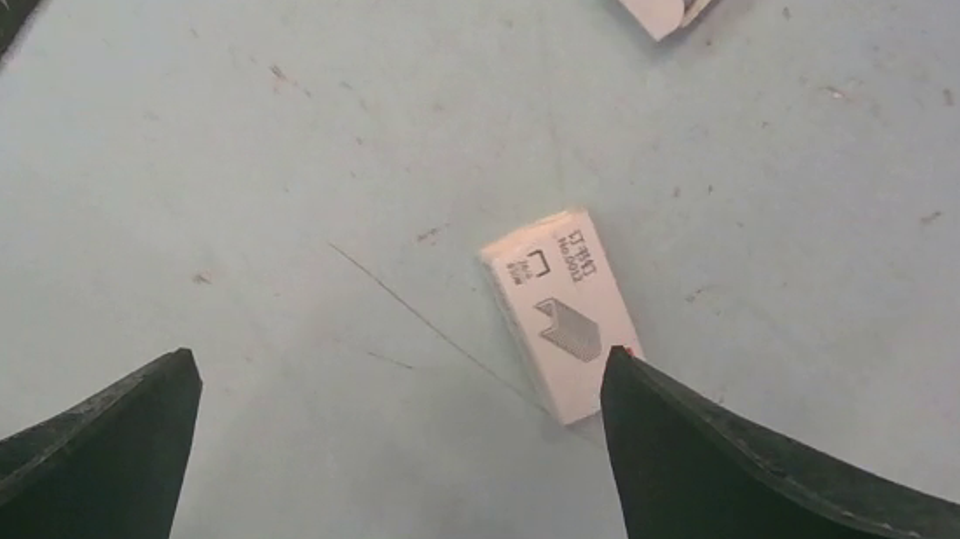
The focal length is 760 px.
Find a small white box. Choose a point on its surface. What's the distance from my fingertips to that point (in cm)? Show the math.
Where the fingertips would meet: pixel (396, 368), depth ≈ 14.9 cm
Small white box: pixel (559, 295), depth ≈ 20.4 cm
Forward = object depth - fingertip depth = 20.4 - 14.9 = 5.5 cm
Right of the fingertips ≈ 4.4 cm
Down from the fingertips ≈ -1.3 cm
Straight-line distance = sqrt(forward^2 + right^2 + down^2) = sqrt(5.5^2 + 4.4^2 + (-1.3)^2) = 7.2 cm
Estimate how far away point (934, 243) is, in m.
0.24
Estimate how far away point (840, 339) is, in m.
0.24
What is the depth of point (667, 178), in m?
0.22
